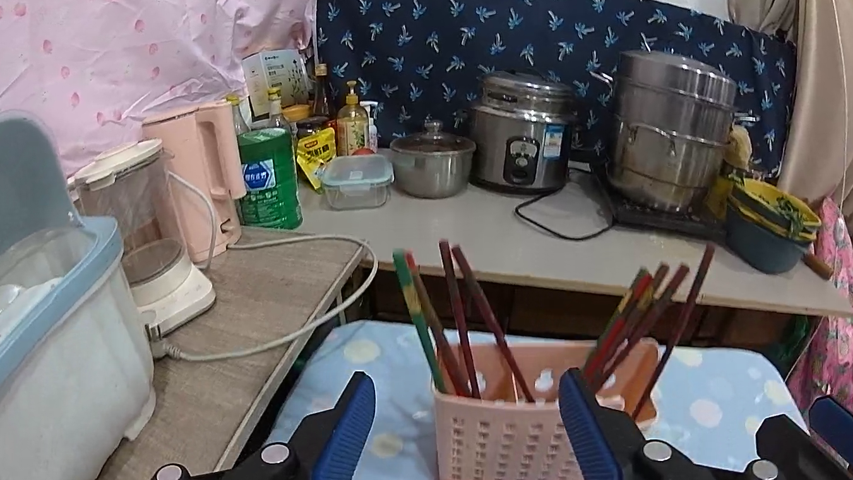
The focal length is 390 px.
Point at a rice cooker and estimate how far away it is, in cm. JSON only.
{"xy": [524, 116], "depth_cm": 75.7}
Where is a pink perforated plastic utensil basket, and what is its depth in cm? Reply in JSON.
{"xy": [500, 447], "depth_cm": 27.6}
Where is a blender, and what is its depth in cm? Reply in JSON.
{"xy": [139, 187], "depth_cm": 34.6}
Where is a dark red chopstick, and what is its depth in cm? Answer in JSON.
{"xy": [475, 290], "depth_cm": 28.2}
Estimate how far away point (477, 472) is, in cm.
30.2
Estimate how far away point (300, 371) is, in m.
0.459
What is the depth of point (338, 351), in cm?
48.2
